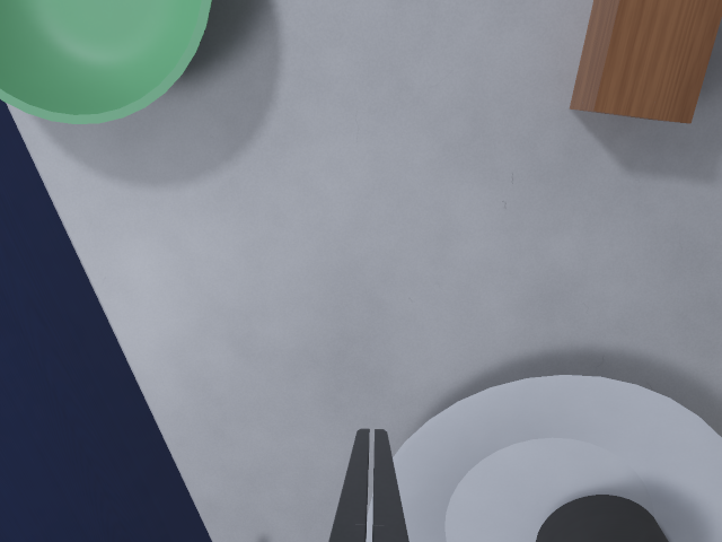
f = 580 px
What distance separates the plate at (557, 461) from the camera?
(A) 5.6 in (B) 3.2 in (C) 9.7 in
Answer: C
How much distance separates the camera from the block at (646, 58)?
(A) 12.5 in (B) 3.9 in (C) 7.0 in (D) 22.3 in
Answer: C
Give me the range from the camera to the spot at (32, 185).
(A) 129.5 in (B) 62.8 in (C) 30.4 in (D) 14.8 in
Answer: C
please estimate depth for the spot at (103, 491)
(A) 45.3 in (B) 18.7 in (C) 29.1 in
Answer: C
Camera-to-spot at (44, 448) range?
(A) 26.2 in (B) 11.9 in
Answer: A
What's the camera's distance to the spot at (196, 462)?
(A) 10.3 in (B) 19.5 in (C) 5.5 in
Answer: A
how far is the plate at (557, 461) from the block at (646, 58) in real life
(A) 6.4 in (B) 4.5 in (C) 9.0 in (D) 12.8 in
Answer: A
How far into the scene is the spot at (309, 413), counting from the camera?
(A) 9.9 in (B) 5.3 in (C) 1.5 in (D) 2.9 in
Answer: A
